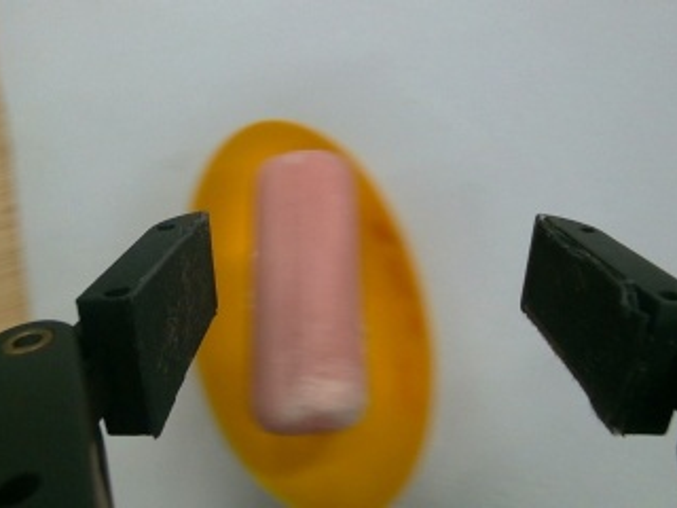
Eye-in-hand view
Compared with the point at <197, 299>, the pink roll @ <309, 288> is farther from the lens by 3 cm.
In this image, the depth of the point at <445, 200> is roughly 21 cm.
Between the point at <64, 231> and the point at <394, 66>, the one closer to the camera is the point at <64, 231>.
Checking the point at <534, 51> against the point at <411, 227>, the one with less depth is the point at <411, 227>.
The point at <485, 168> appears at a camera distance of 22 cm.
distance from the point at <64, 231> to the point at <445, 200> is roughly 17 cm
